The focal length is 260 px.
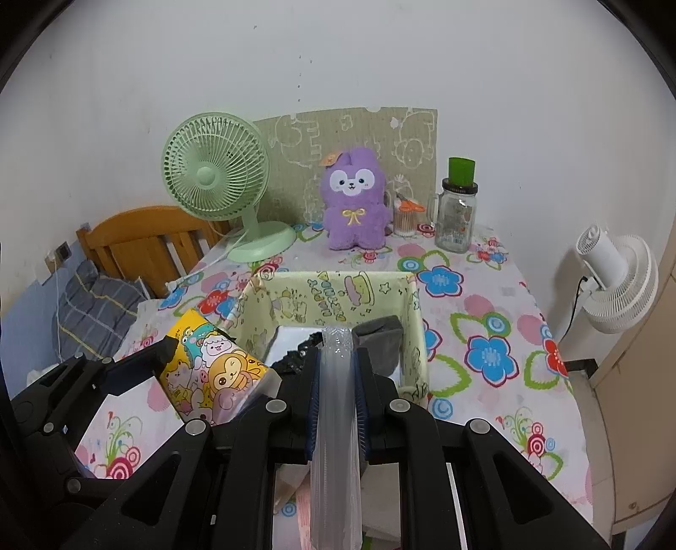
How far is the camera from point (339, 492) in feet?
0.27

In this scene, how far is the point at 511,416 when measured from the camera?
8.71 inches

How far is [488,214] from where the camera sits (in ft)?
1.81

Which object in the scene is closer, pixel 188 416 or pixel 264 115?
pixel 188 416

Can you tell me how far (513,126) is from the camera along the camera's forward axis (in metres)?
0.40

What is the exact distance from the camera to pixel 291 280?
31.0 cm

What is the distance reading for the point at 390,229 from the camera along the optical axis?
0.58m

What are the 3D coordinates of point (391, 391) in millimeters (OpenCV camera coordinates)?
(20, 37, 89)

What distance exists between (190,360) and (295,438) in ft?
0.26

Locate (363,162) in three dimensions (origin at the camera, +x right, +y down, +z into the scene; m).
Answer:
(0.058, -0.266, 0.499)

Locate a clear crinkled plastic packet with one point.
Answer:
(335, 444)

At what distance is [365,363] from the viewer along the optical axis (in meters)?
0.10

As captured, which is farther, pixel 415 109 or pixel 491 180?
pixel 491 180

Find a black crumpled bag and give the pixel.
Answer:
[295, 355]

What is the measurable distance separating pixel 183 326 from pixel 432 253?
18.39 inches

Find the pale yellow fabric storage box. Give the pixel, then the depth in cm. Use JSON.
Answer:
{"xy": [338, 291], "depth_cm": 31.0}

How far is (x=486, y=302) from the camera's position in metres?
0.37

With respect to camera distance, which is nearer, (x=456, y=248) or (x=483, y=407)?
(x=483, y=407)

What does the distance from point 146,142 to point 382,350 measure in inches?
33.93

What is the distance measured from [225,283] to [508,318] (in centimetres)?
51.0

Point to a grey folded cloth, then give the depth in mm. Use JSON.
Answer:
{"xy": [380, 343], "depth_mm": 260}
